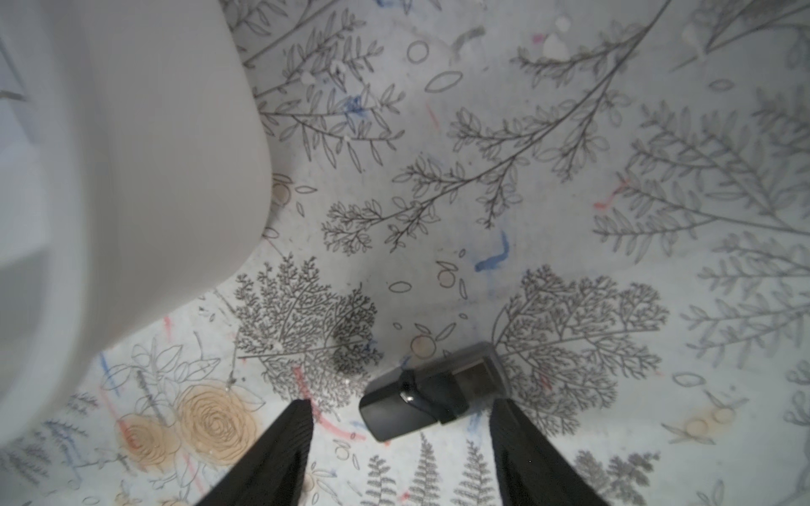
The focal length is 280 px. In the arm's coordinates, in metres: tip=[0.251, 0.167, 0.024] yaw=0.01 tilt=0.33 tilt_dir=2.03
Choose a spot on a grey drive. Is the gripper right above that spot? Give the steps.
Grey drive: pixel (431, 387)
Going straight down, the gripper lands at: (404, 404)
Error right in the image ~ 0.009 m
Error up in the image ~ 0.007 m
Image right, in the arm's axes = (cos(yaw), sin(yaw)) = (cos(0.01), sin(0.01)) = (1.000, 0.010)
Image up, in the arm's axes = (-sin(yaw), cos(yaw)) = (-0.010, 1.000)
Move = error right * image right + error up * image up = 0.009 * (1.000, 0.010) + 0.007 * (-0.010, 1.000) = (0.009, 0.007) m
New position = tip + move = (0.251, 0.167) + (0.009, 0.007) = (0.260, 0.174) m
Distance to move = sqrt(0.009**2 + 0.007**2) = 0.011 m
Lined up (within 0.02 m)? 0.011 < 0.02, so yes
